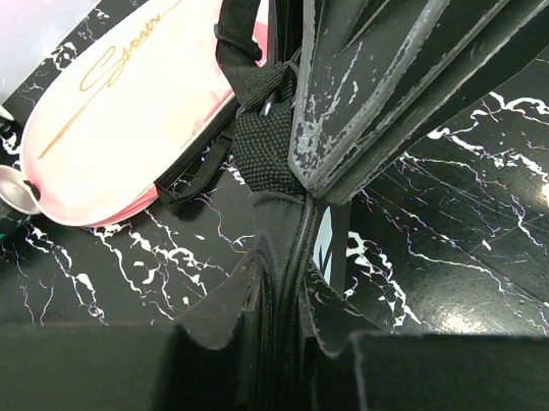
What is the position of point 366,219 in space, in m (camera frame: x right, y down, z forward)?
(0.077, 0.012, 0.332)

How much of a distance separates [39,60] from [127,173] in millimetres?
317

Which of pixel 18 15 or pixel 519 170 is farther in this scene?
pixel 18 15

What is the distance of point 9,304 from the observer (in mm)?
429

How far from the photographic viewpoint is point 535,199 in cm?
29.3

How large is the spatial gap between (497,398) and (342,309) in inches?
2.32

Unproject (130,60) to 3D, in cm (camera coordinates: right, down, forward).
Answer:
(-16.9, -17.0, 46.9)

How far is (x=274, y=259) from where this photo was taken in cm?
12.4

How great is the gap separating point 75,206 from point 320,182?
0.376 meters

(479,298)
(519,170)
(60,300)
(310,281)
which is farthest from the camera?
(60,300)

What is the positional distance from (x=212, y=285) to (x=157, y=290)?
0.058 meters

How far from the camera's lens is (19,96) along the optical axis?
0.569 metres

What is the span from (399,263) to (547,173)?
13.2cm

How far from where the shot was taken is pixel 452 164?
324 millimetres

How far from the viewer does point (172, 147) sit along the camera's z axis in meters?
0.399

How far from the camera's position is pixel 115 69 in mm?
472

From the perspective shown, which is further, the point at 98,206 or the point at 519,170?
the point at 98,206

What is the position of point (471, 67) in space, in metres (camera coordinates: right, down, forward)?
(0.051, -0.036, 0.101)

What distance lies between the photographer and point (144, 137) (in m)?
0.412

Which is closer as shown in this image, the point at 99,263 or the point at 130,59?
the point at 99,263

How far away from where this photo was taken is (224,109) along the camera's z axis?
0.404 metres

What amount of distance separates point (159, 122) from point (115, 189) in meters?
0.082

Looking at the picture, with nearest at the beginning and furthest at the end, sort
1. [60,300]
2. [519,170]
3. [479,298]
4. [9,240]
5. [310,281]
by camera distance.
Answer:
[310,281], [479,298], [519,170], [60,300], [9,240]
